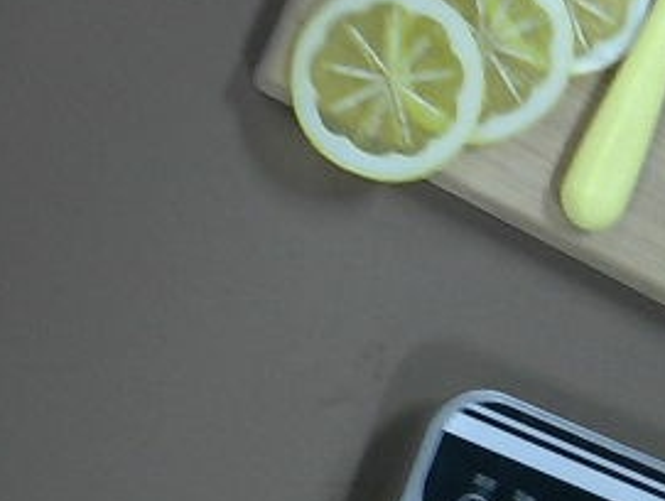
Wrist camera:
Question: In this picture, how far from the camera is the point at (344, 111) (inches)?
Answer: Maybe 14.0 in.

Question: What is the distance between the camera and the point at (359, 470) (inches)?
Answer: It's roughly 15.0 in from the lens.

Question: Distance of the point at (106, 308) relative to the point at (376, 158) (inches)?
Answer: Roughly 3.8 in.

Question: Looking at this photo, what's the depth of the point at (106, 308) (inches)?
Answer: 13.9 in.

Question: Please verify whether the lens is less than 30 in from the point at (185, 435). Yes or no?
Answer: Yes.

